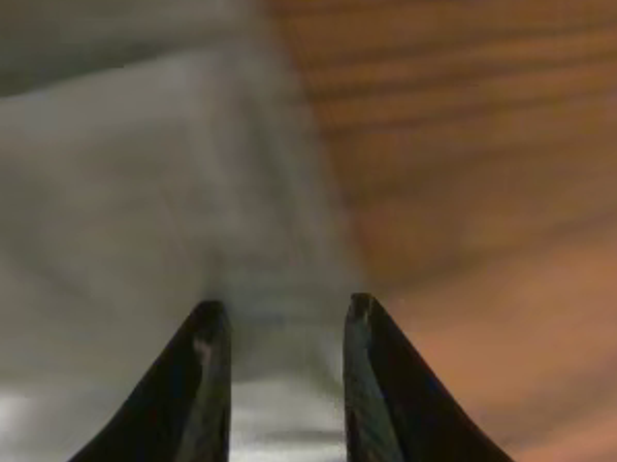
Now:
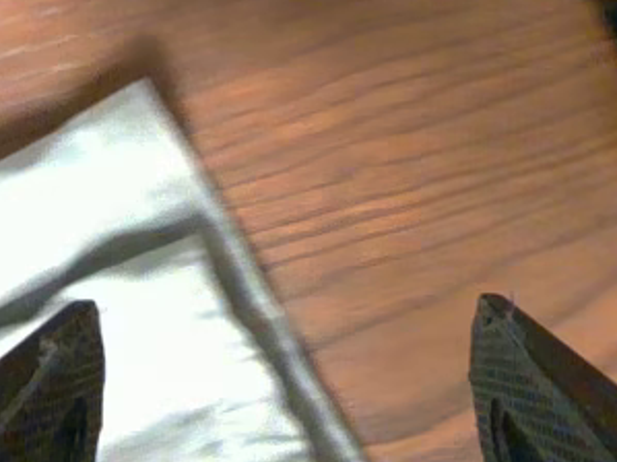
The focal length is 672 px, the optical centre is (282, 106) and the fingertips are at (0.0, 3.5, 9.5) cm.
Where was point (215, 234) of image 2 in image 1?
[236, 52]
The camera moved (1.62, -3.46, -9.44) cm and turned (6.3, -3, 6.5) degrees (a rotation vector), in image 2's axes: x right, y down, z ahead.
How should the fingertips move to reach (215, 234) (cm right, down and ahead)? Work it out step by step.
Match in image 1: (236, 52)
Lens distortion: small
With the camera's turn undone = (236, 52) rotated by (-6.3, 3, -6.5) degrees = (270, 129)
Disparity in y = 129 − 234 = -105 px
Pixels from centre = 129 − 106 = 23 px
Depth = (focal length × move down − pixels from centre × move ahead) ÷ disparity = (672 × (-3.46) − 23 × (-9.44)) ÷ (-105) = (-2325.12 − (-217.12)) ÷ (-105) = -2108 ÷ (-105) = 20.1 cm
Right of the camera = (x − centre x) × depth ÷ focal length = (215 − 282) × 20.1 ÷ 672 = -2.0 cm
Down from the camera = (y − centre y) × depth ÷ focal length = (234 − 106) × 20.1 ÷ 672 = 3.8 cm
From the fingertips = (right, down, depth) − fingertips = (-2.0, 3.8, 20.1) − (0.0, 3.5, 9.5) = (-2.0, 0.3, 10.6) cm
Is that point where the fingertips would close? no
